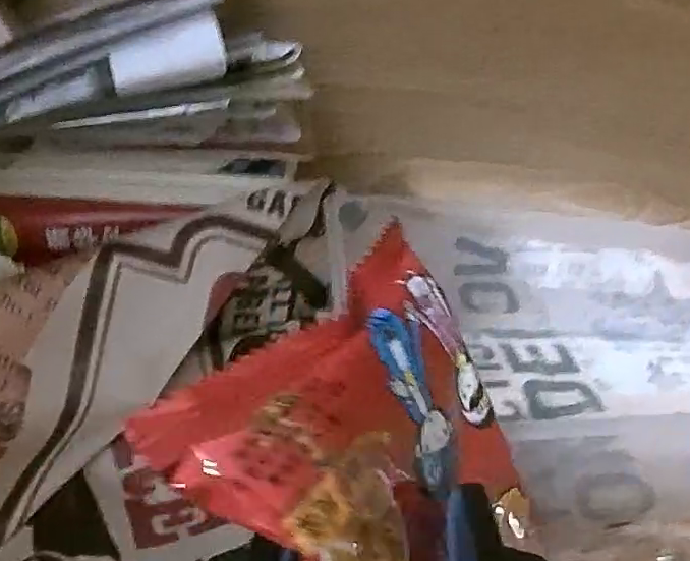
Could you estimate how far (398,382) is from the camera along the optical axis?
12.6cm

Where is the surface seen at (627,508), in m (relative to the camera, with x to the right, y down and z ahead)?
(0.118, 0.093, 0.229)

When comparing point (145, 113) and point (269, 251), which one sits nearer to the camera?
point (145, 113)

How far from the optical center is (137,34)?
20.0 cm

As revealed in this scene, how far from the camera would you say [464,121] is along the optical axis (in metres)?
0.38

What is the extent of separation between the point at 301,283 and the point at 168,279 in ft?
0.26

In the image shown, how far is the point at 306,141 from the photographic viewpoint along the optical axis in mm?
281

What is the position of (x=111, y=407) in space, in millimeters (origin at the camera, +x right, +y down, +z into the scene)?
(-97, 51, 243)

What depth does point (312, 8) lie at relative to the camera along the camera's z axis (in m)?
0.34

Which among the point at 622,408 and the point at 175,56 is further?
the point at 622,408

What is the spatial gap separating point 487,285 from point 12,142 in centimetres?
29.6

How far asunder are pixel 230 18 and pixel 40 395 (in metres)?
0.23

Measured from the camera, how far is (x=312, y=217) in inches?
11.88

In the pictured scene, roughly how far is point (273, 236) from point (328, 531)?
188 mm

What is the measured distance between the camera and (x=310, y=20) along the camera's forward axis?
1.126 feet

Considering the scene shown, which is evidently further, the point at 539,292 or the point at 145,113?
the point at 539,292

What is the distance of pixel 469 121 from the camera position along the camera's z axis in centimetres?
38.4
